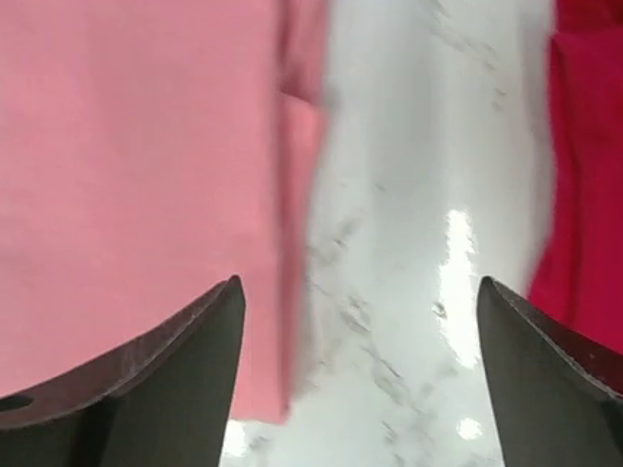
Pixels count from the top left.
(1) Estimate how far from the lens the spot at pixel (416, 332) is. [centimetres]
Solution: 25.4 cm.
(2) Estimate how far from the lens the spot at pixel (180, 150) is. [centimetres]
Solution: 23.0 cm.
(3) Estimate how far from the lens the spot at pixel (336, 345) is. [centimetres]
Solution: 26.0 cm.
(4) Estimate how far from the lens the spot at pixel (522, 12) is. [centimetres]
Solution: 22.3 cm.
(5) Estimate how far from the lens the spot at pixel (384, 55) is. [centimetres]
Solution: 23.3 cm.
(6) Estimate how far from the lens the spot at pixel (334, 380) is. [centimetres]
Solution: 26.3 cm.
